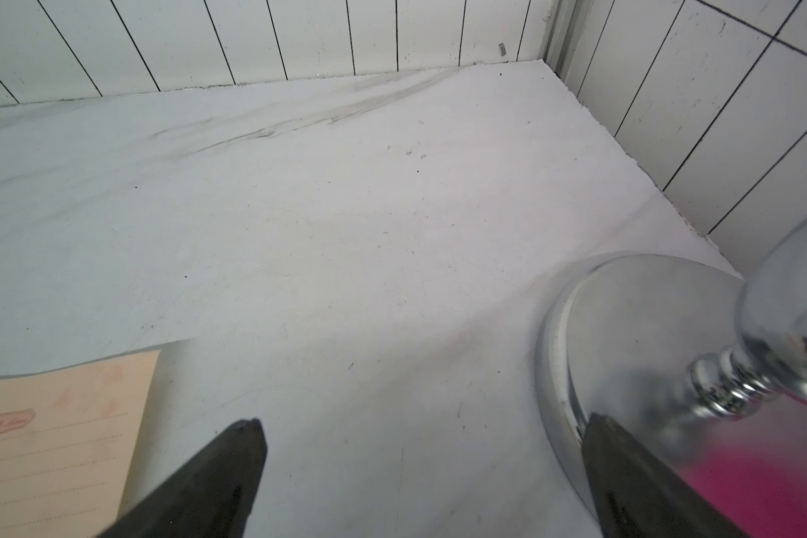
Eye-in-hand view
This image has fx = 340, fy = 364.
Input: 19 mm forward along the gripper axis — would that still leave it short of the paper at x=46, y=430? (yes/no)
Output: Yes.
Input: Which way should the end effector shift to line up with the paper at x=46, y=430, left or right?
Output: Confirmed: left.
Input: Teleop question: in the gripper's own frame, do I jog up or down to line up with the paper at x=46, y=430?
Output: Go down.
